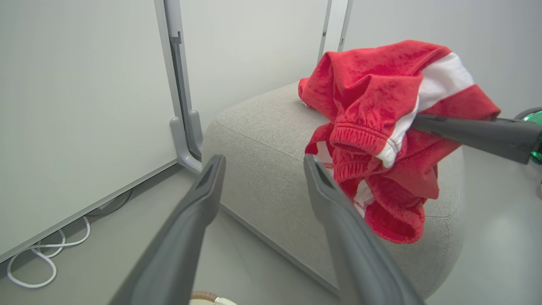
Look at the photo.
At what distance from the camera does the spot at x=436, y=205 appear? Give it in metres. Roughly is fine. approximately 0.29 metres
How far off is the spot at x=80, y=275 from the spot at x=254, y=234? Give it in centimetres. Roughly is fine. approximately 45 centimetres
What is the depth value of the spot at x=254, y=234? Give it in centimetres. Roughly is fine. approximately 62 centimetres
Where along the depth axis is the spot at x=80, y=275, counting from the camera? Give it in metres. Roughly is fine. approximately 0.48 metres
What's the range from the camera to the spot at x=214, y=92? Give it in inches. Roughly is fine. approximately 32 inches
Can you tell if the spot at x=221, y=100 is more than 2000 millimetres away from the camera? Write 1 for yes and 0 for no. 0
